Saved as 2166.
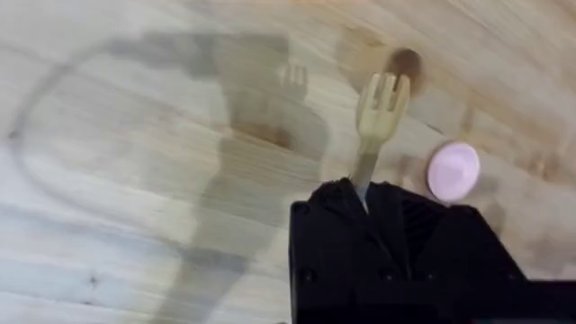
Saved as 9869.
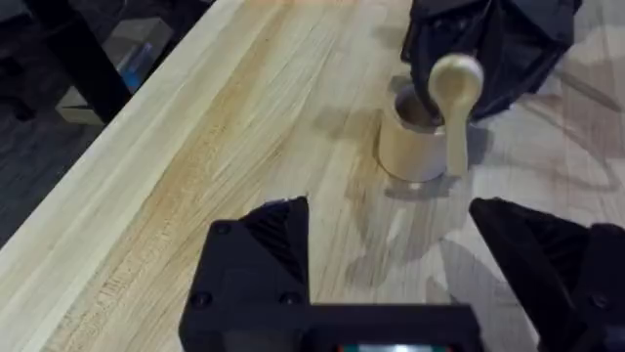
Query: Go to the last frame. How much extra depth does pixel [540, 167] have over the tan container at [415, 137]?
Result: Relative to the tan container at [415, 137], pixel [540, 167] is further back by 41 mm.
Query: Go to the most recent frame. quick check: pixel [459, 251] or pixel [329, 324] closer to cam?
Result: Comparing pixel [459, 251] with pixel [329, 324], the nearer to the camera is pixel [329, 324].
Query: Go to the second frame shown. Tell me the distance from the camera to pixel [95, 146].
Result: Pixel [95, 146] lies at roughly 334 mm from the camera.
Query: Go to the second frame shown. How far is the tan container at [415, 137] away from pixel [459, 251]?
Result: The 3D distance between the tan container at [415, 137] and pixel [459, 251] comes to 86 mm.
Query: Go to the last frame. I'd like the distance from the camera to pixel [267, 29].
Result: The photo places pixel [267, 29] at a depth of 423 mm.
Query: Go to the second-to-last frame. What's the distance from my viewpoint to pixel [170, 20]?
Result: The distance between the lens and pixel [170, 20] is 309 mm.
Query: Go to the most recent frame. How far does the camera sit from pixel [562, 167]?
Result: The estimated depth of pixel [562, 167] from the camera is 285 mm.
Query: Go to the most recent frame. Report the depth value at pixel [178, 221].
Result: Pixel [178, 221] lies at roughly 282 mm from the camera.
